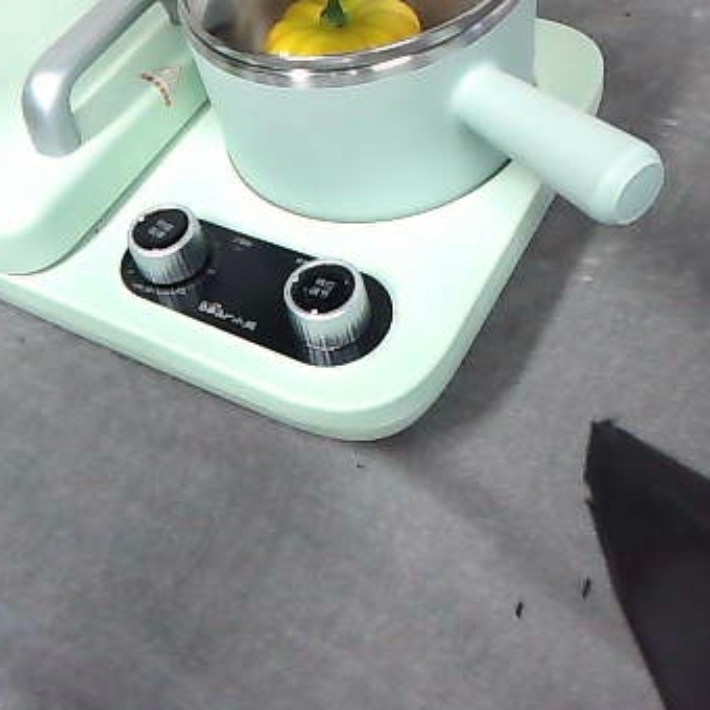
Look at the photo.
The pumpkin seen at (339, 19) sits 34.4 cm from the gripper's fingertips.
